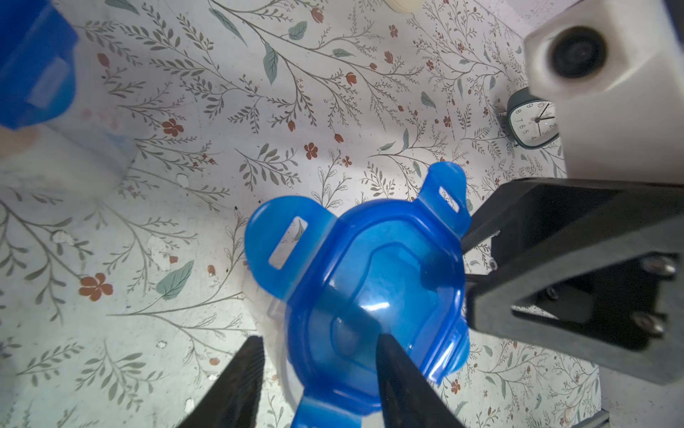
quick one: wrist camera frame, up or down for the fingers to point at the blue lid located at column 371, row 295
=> up
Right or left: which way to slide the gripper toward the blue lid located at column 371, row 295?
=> right
